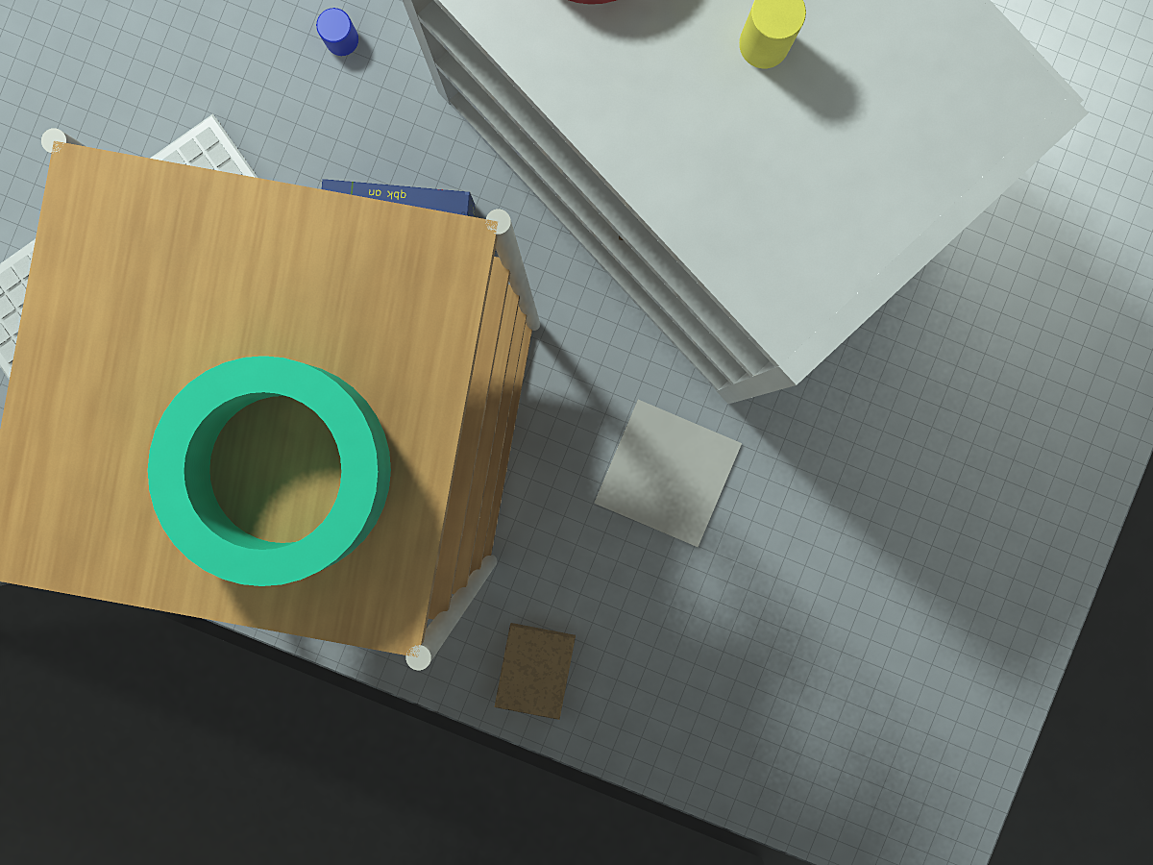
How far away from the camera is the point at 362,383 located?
729 mm

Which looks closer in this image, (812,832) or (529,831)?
(812,832)

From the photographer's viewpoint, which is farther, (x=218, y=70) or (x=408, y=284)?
(x=218, y=70)

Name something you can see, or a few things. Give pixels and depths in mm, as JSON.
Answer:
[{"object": "box", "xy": [534, 671], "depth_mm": 1316}, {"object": "tile", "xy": [668, 473], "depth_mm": 1334}]

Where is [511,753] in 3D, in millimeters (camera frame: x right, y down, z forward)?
(-104, 512, 2253)

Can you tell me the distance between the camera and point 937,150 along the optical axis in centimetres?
92.8

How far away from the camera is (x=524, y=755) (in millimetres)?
2253

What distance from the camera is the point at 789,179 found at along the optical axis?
92.8 centimetres

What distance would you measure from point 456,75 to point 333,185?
0.16 m

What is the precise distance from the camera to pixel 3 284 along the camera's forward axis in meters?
1.32

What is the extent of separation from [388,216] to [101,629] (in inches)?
58.13

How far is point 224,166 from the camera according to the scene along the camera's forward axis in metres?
1.32

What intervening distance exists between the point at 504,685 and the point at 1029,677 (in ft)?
1.63

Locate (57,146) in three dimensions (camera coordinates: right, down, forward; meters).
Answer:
(-0.269, -0.148, 0.730)

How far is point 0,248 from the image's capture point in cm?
134.1

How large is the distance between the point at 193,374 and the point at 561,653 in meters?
0.66

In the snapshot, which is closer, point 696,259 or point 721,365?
point 696,259

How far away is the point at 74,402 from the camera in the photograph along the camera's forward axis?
0.73 metres
